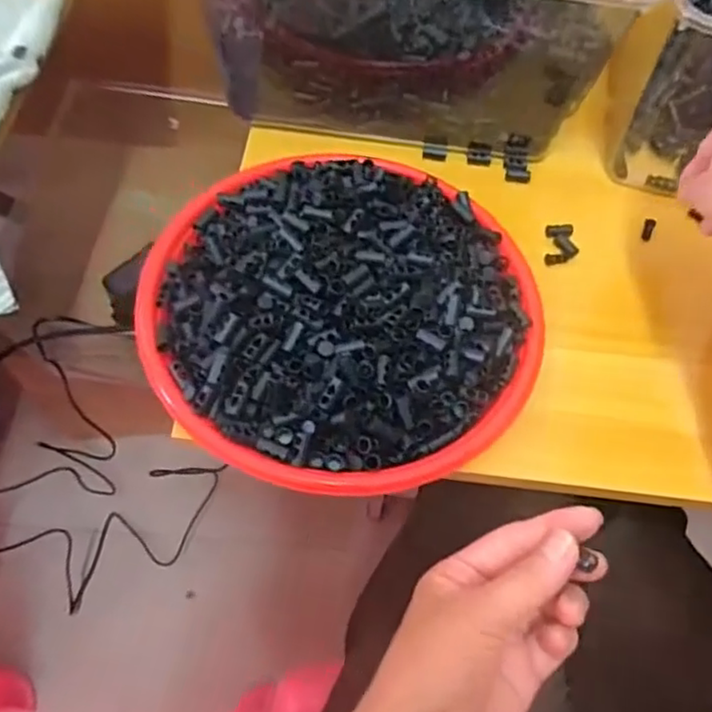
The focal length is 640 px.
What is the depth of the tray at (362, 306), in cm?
39.0
